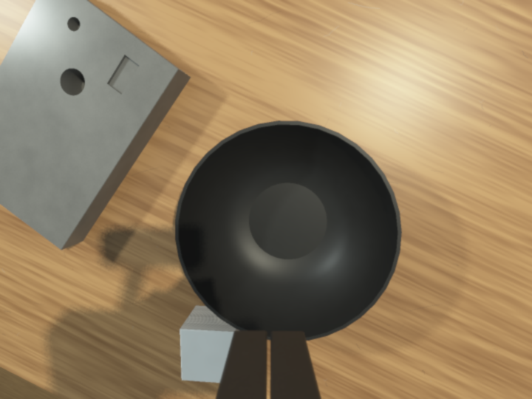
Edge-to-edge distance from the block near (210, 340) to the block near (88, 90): 14 cm
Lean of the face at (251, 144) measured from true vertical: 28 deg
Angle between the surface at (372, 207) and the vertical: 33 deg
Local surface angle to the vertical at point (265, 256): 78 deg
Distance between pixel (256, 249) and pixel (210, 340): 9 cm
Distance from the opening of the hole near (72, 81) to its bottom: 3 cm
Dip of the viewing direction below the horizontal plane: 80 deg
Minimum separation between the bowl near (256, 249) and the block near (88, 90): 7 cm
